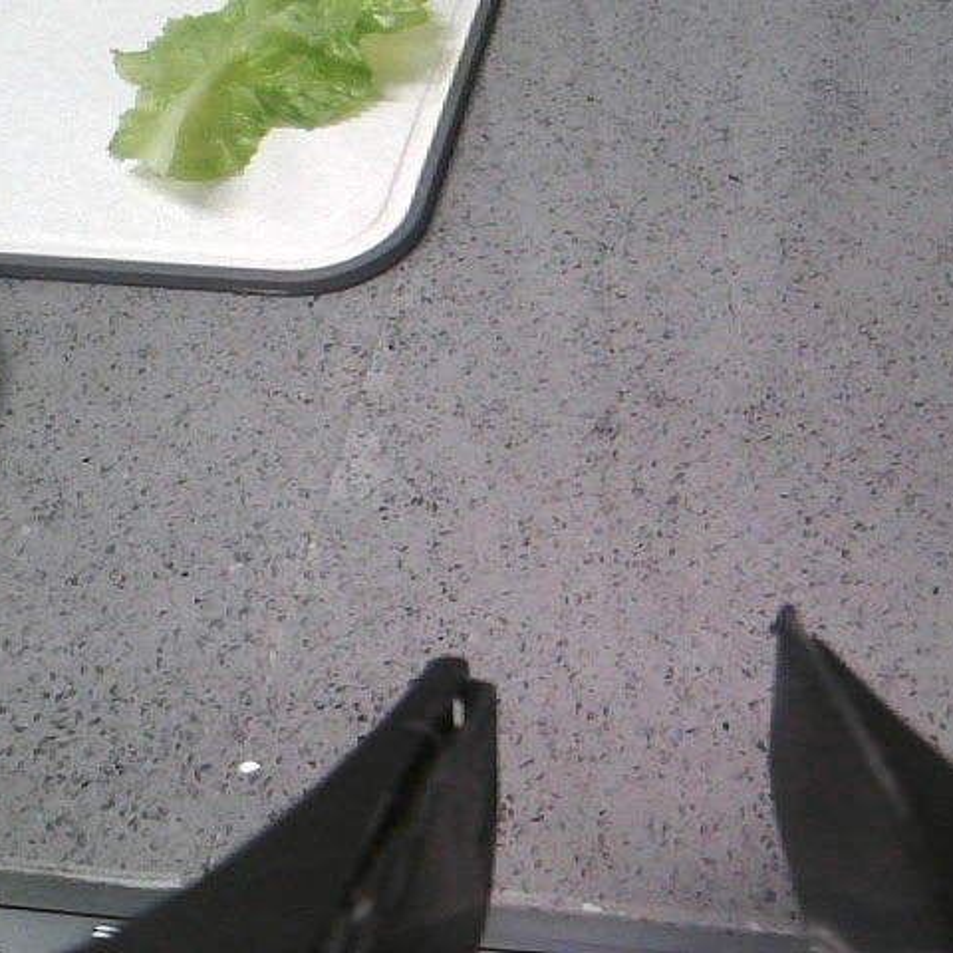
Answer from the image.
1. To reach the lettuce at (229, 74), how far do I go left or right, up or down, forward or back?
left 16.0 cm, up 7.5 cm and forward 32.9 cm
